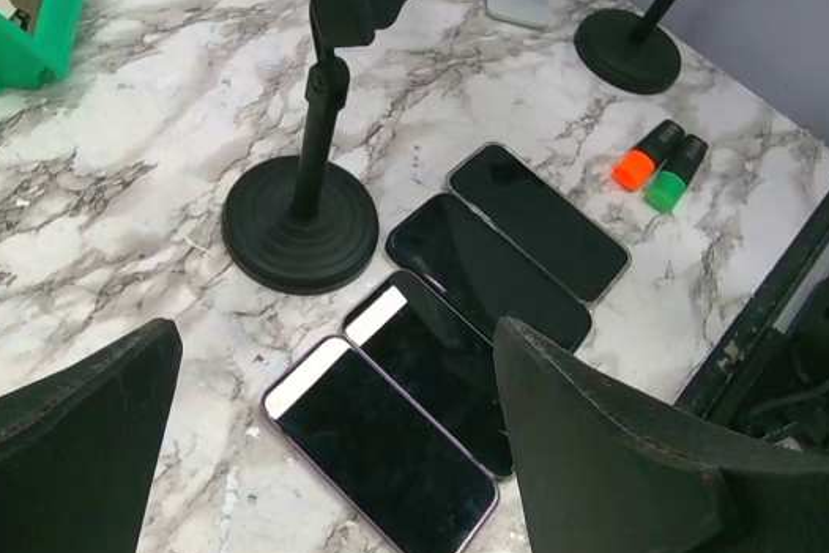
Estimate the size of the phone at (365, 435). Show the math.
True span ≈ 14.4 cm
Edges: (296, 366), (470, 540)
Apparent span = √((470 − 296)² + (540 − 366)²) = 246 px
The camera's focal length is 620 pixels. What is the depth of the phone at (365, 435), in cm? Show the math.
Distance from the camera = focal length × true span ÷ apparent span = 620 × 14.4 ÷ 246 = 36.3 cm
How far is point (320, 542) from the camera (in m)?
0.343
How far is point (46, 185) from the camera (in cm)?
42.7
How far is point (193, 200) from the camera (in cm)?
44.3
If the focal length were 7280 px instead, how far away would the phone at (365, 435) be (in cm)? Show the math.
Distance from the camera = focal length × true span ÷ apparent span = 7280 × 14.4 ÷ 246 = 426.1 cm
